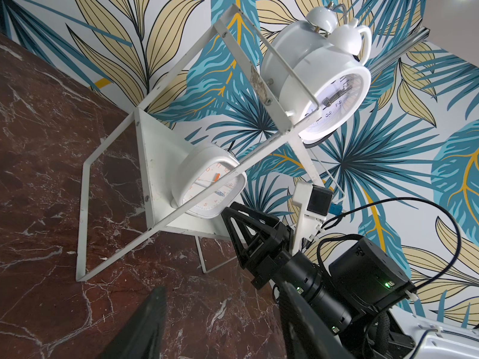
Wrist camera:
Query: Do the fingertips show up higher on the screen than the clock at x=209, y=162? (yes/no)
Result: No.
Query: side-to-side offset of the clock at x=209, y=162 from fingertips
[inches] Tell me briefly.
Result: Best guess: 0.6 inches to the left.
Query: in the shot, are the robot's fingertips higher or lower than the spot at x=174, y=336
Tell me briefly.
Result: The robot's fingertips are higher in the shot.
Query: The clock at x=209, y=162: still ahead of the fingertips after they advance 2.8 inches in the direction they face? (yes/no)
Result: Yes
